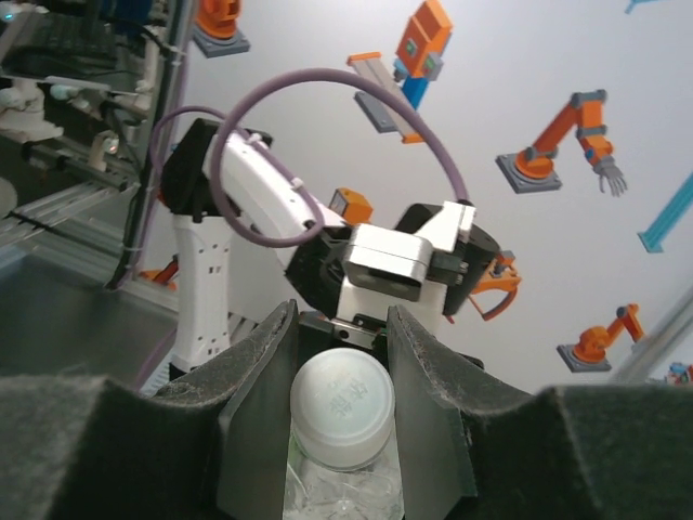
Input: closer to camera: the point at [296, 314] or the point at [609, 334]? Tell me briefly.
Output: That would be the point at [296, 314].
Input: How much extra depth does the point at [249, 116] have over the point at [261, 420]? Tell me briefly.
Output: Depth difference is 65.5 cm.
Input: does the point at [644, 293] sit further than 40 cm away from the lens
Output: Yep
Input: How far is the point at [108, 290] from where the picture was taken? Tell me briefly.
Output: 81.0 cm, roughly.
